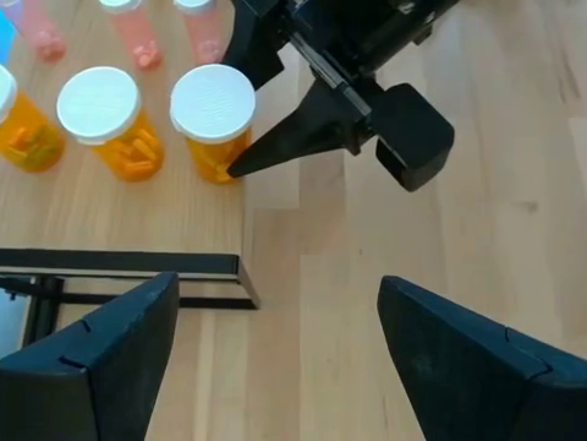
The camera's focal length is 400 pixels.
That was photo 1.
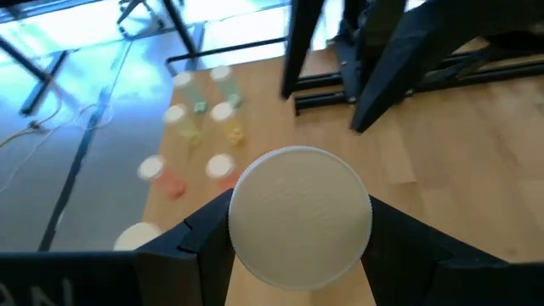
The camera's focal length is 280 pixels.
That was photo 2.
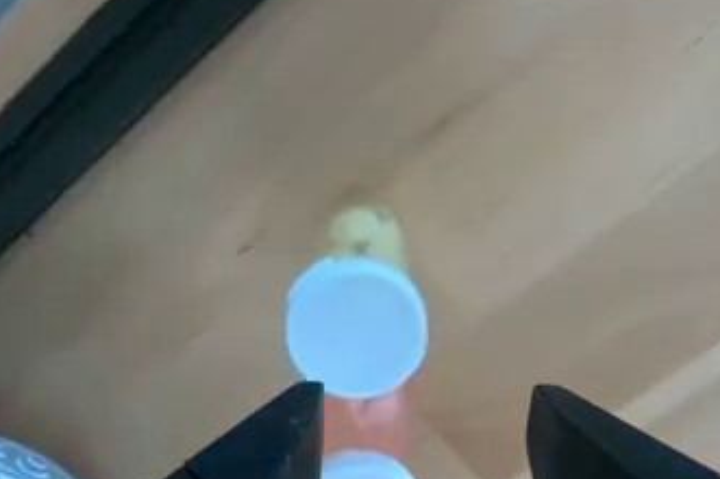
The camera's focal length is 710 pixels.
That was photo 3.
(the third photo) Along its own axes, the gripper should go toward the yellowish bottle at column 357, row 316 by 0.4 inches to the left and 0.4 inches up.
